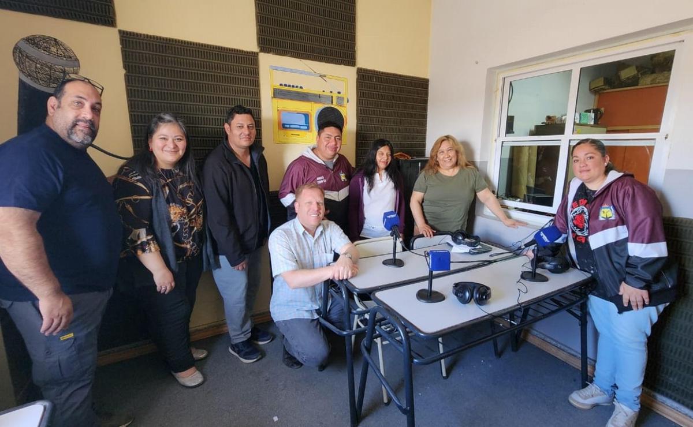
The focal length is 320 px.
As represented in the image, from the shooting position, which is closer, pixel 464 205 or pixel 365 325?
pixel 365 325

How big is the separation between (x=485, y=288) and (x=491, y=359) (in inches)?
49.2

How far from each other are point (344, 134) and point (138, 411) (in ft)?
8.06

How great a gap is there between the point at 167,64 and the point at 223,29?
1.56ft

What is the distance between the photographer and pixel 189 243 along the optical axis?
6.47ft

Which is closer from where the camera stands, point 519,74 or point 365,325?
point 365,325

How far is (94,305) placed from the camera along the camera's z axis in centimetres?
148

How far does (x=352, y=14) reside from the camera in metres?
2.76

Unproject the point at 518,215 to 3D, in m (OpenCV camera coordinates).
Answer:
(1.42, 0.02, 2.61)

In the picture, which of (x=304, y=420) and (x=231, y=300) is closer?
(x=304, y=420)

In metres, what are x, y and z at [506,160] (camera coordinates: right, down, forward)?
(1.40, -0.47, 2.79)

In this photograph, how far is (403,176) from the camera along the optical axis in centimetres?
295

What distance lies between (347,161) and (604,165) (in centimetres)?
171

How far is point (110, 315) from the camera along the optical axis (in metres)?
2.16

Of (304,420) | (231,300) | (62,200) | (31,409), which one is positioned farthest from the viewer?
(231,300)

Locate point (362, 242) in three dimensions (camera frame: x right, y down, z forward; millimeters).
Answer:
(112, 195, 2176)

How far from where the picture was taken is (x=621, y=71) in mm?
2080

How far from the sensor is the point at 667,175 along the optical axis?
180 cm

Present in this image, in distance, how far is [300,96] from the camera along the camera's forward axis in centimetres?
262

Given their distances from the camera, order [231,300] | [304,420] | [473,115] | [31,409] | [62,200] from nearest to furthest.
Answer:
1. [31,409]
2. [62,200]
3. [304,420]
4. [231,300]
5. [473,115]

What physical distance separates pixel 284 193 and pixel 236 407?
1.41 m

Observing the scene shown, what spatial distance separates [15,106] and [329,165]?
1867 mm

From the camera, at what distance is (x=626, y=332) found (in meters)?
1.67
